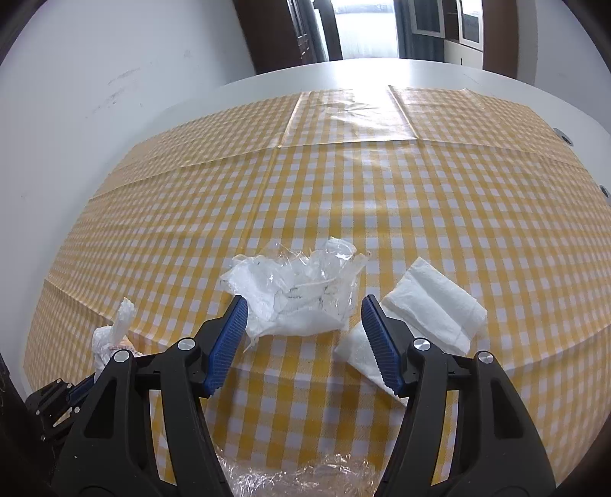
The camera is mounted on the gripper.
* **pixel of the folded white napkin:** (428, 317)
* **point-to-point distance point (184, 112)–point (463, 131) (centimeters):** 79.7
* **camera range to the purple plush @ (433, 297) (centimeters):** no purple plush visible
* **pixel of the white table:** (382, 73)
